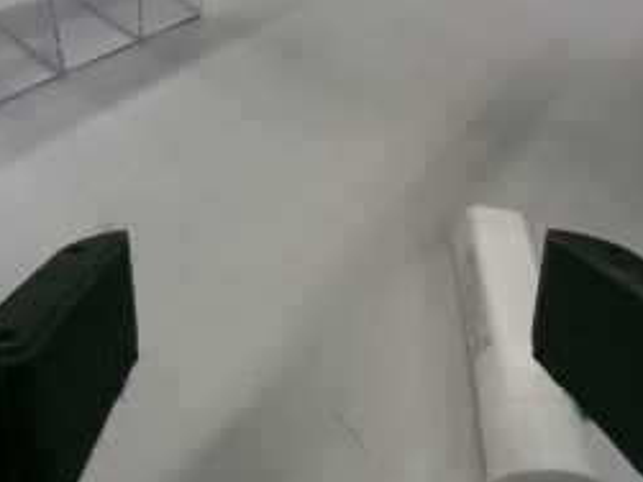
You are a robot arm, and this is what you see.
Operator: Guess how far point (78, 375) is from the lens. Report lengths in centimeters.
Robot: 7 cm
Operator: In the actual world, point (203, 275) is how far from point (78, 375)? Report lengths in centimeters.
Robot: 10 cm
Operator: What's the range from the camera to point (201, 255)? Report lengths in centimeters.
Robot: 18 cm
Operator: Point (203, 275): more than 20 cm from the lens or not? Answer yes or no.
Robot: no
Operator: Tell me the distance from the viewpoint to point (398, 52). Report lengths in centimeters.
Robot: 28 cm
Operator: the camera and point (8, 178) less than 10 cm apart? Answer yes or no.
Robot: no
